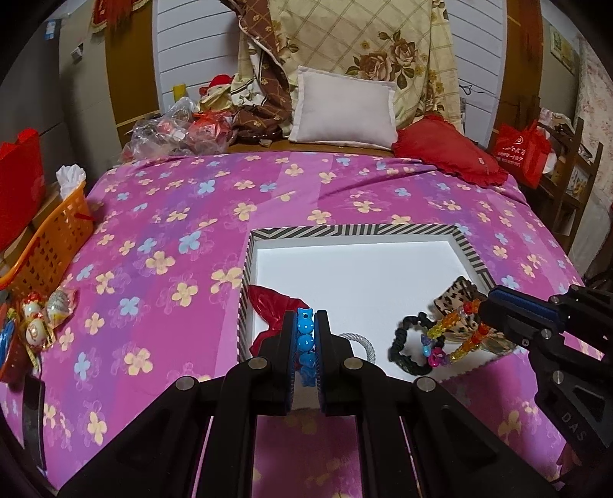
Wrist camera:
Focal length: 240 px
- Report the depth value at the spot at pixel <480, 276>. Use meters.
- 0.278 m
- Report the depth value at the spot at pixel <301, 424>. Use meters.
- 0.178 m
- Report the depth value at the spot at pixel <308, 328>. Use meters.
- 0.116 m
- Report the depth value at the spot at pixel <284, 383>. Use meters.
- 0.073 m
- Report the depth value at the spot at pixel <215, 168>. Use meters.
- 0.547 m
- Report the depth value at the spot at pixel <327, 342>. Use meters.
- 0.093 m
